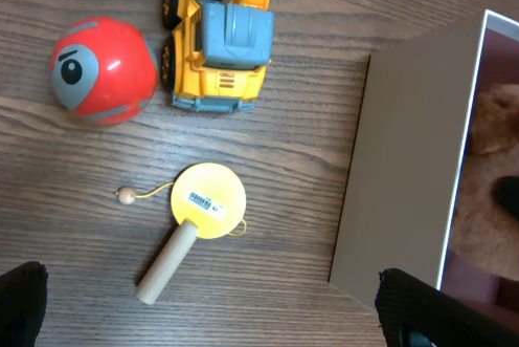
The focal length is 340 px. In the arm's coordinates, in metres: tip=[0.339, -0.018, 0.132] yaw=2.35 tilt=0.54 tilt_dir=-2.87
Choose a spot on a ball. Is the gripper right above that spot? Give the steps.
Ball: at (104, 67)
Spot straight below the gripper: (154, 210)
Gap right in the picture ~ -0.032 m
Gap up in the picture ~ 0.079 m
Picture right, in the arm's axes = (cos(yaw), sin(yaw)) = (cos(2.35), sin(2.35)) = (-0.703, 0.711)
Picture up, in the arm's axes = (-sin(yaw), cos(yaw)) = (-0.711, -0.703)
Move = gap right * picture right + gap up * picture up = -0.032 * (-0.703, 0.711) + 0.079 * (-0.711, -0.703) = (-0.034, -0.078) m
Goal = tip + move = (0.339, -0.018) + (-0.034, -0.078) = (0.305, -0.096) m
Distance to move = sqrt((-0.034)**2 + (-0.078)**2) = 0.085 m
Lined up (within 0.02 m)? 0.085 >= 0.02, so no
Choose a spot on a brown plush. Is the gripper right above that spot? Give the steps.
Brown plush: at (499, 149)
Spot straight below the gripper: (154, 210)
Gap right in the picture ~ 0.200 m
Gap up in the picture ~ 0.042 m
Picture right, in the arm's axes = (cos(yaw), sin(yaw)) = (cos(2.35), sin(2.35)) = (-0.703, 0.711)
Picture up, in the arm's axes = (-sin(yaw), cos(yaw)) = (-0.711, -0.703)
Move = gap right * picture right + gap up * picture up = 0.200 * (-0.703, 0.711) + 0.042 * (-0.711, -0.703) = (-0.170, 0.113) m
Goal = tip + move = (0.339, -0.018) + (-0.170, 0.113) = (0.169, 0.095) m
Distance to move = sqrt((-0.170)**2 + 0.113**2) = 0.204 m
Lined up (within 0.02 m)? 0.204 >= 0.02, so no
